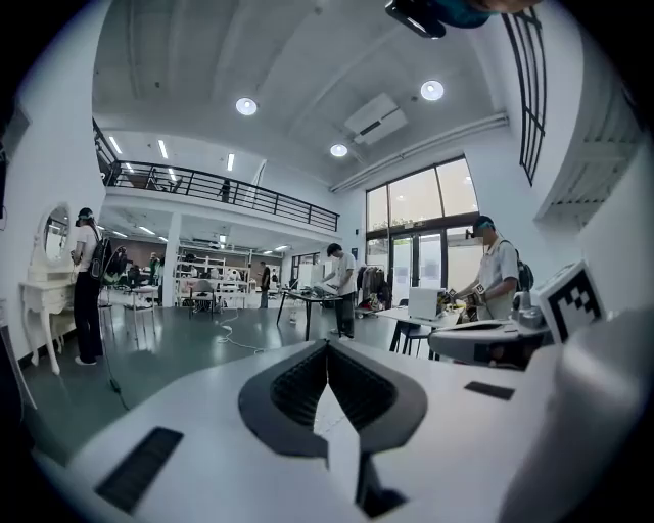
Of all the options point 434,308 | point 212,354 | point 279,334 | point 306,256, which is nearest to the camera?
point 434,308

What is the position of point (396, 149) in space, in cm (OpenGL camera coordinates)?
(205.9, 332.3, -369.8)

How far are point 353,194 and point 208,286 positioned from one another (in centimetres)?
543.8

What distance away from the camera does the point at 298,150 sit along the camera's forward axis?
187.52 inches

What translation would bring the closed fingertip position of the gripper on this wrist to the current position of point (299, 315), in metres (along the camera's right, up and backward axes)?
(-0.731, -1.369, -3.923)

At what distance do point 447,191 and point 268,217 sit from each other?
4.927 meters

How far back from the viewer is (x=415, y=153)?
11.361ft

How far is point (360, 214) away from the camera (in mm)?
5123

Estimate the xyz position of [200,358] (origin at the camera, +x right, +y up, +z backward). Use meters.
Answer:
(-1.505, -1.143, -1.368)

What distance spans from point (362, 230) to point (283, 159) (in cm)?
361.7

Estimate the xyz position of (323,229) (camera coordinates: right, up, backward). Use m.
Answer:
(-0.110, 1.160, -5.253)

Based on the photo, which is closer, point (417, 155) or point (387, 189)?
point (417, 155)

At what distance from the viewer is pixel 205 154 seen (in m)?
4.214

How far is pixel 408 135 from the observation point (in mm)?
3407

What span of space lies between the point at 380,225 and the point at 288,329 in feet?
13.011

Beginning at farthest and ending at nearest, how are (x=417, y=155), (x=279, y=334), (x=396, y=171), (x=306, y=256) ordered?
(x=306, y=256) → (x=396, y=171) → (x=417, y=155) → (x=279, y=334)

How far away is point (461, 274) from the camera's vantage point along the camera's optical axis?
9.453 ft

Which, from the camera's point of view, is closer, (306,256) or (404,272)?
(404,272)

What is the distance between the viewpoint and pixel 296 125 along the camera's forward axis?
153.85 inches

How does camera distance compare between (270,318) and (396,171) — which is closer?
(270,318)

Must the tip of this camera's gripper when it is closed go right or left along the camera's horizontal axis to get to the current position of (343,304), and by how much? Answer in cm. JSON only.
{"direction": "right", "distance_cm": 28.5}

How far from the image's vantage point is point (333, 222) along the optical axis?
19.398ft

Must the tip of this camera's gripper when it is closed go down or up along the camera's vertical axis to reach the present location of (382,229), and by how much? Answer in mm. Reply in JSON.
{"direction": "up", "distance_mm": 1097}

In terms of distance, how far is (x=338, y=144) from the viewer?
152.30 inches

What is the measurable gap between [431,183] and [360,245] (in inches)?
111.99

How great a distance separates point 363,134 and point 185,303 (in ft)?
20.808

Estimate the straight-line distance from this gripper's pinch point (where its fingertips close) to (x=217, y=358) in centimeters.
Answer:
220.7
